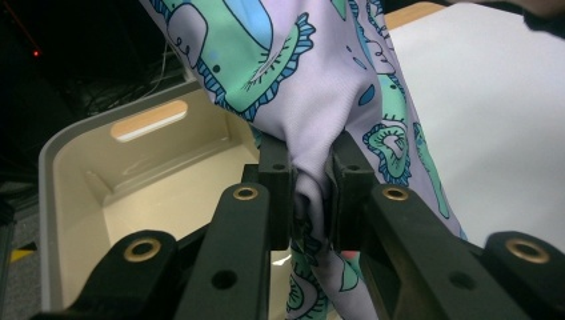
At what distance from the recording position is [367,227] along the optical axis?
8.2 cm

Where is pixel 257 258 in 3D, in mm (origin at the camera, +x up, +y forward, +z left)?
(-19, 56, 5)

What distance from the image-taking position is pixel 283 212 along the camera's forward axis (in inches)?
3.40

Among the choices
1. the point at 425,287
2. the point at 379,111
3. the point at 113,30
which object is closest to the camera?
the point at 425,287

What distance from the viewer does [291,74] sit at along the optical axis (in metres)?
0.099

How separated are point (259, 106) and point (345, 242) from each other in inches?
2.11

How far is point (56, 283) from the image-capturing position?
0.570ft

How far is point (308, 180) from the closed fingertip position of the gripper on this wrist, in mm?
18

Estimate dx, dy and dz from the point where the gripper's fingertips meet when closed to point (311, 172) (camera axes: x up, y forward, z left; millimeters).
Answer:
(-2, -17, 1)

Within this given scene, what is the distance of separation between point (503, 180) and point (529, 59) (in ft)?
0.975

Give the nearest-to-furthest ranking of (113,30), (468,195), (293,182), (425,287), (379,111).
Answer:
(425,287) < (293,182) < (379,111) < (468,195) < (113,30)

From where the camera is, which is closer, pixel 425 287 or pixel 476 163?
pixel 425 287

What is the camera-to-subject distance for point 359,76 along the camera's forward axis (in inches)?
4.06

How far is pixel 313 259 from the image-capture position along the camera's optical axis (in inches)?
3.95

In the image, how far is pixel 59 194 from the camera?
234mm

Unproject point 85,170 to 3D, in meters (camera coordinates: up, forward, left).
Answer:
(-0.010, 0.295, 0.202)

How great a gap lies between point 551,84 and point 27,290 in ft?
4.734

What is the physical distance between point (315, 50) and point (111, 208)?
0.303m

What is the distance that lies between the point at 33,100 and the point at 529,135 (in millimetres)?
1597

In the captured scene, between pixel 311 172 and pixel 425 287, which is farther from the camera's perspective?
pixel 311 172

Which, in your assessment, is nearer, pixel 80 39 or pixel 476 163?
pixel 476 163

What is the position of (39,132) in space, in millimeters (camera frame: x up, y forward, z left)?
(120, 1248, 1059)

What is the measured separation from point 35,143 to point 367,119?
1586 mm

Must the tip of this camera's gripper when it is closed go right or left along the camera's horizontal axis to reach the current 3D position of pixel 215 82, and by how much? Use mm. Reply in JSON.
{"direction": "left", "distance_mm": 35}

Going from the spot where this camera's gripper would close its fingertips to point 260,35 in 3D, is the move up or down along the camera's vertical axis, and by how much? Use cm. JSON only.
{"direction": "up", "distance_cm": 4.6}

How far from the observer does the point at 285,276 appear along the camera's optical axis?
0.252 metres

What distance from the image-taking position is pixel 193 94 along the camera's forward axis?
321 millimetres
